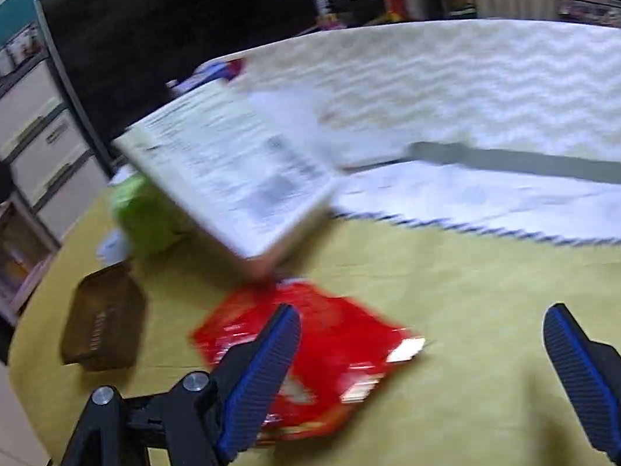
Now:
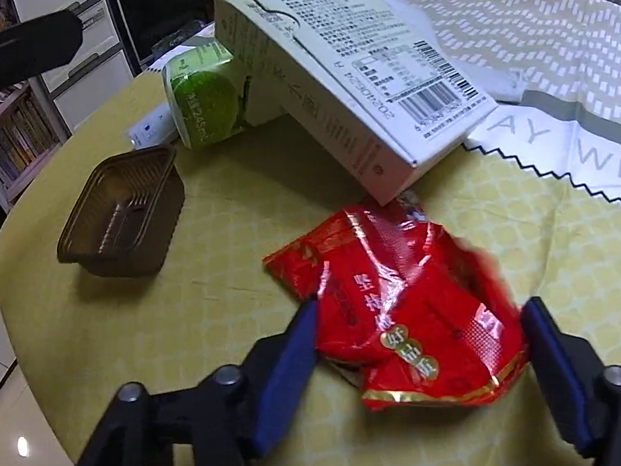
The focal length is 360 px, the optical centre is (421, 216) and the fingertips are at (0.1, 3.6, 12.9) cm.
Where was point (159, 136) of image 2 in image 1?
[121, 252]
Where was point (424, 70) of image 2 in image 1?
[270, 168]
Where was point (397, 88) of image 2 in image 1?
[241, 194]
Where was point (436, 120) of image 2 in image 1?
[274, 213]
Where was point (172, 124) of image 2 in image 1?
[127, 241]
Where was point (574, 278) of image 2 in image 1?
[445, 317]
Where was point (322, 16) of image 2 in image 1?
[191, 140]
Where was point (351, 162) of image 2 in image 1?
[228, 259]
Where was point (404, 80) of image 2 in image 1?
[249, 185]
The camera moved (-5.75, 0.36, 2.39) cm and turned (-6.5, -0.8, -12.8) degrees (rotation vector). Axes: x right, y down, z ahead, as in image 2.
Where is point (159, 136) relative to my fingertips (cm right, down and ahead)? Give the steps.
In image 1: (121, 252)
Lens distortion: too large to triangulate
Depth by eye ≈ 17.9 cm
Right of the camera ≈ -16.6 cm
Down from the camera ≈ -5.1 cm
From the fingertips = (right, down, depth) − fingertips = (-16.6, -5.1, 17.9) − (0.1, 3.6, 12.9) = (-16.7, -8.7, 5.0) cm
Between the fingers? no
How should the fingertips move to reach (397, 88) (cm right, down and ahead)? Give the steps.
In image 1: (241, 194)
Lens distortion: too large to triangulate
Depth by eye ≈ 13.4 cm
Right of the camera ≈ -0.9 cm
Down from the camera ≈ -5.0 cm
From the fingertips = (right, down, depth) − fingertips = (-0.9, -5.0, 13.4) − (0.1, 3.6, 12.9) = (-1.0, -8.6, 0.5) cm
Between the fingers? no
